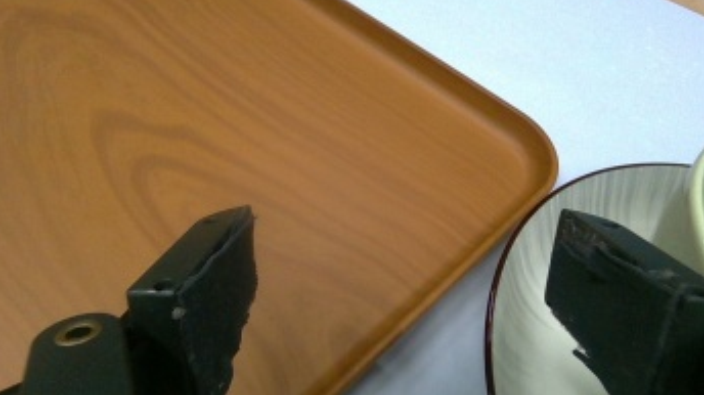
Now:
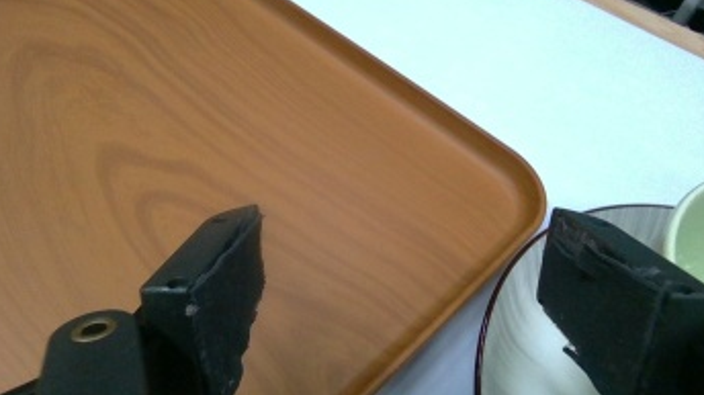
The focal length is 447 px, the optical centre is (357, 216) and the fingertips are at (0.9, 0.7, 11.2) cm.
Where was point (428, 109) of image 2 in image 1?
[435, 74]
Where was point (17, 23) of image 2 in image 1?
out of view
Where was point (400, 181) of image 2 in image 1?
[405, 145]
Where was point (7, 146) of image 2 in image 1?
out of view
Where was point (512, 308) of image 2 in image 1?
[524, 272]
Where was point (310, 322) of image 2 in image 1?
[312, 286]
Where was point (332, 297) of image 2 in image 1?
[335, 261]
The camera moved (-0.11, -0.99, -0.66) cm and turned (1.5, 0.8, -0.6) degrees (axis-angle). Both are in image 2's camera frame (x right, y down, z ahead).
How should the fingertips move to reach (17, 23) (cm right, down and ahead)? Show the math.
Same point in image 1: out of view, so can't triangulate
Estimated depth ≈ 24.6 cm
Right of the camera ≈ -18.9 cm
Down from the camera ≈ -10.8 cm
Offset = (right, down, depth) - fingertips = (-18.9, -10.8, 24.6) - (0.9, 0.7, 11.2) = (-19.8, -11.5, 13.4) cm
Is that point where the fingertips would close? no
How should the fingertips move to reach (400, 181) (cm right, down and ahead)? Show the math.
Same point in image 1: (405, 145)
Lens distortion: small
With the camera's turn undone = (405, 145) rotated by (-1.5, -0.8, 0.6) degrees = (399, 158)
Shift in y = 158 - 181 = -23 px
Pixels from centre = 158 - 216 = -58 px
Depth = (focal length × move down - pixels from centre × move ahead) / shift = (447 × (-0.99) - (-58) × (-0.66)) / (-23) = (-442.53 - 38.28) / (-23) = -480.81 / (-23) = 20.9 cm
Right of the camera = (x - centre x) × depth / focal length = (400 - 357) × 20.9 / 447 = 2.0 cm
Down from the camera = (y - centre y) × depth / focal length = (181 - 216) × 20.9 / 447 = -1.6 cm
Offset = (right, down, depth) - fingertips = (2.0, -1.6, 20.9) - (0.9, 0.7, 11.2) = (1.1, -2.3, 9.7) cm
Is that point where the fingertips would close? no
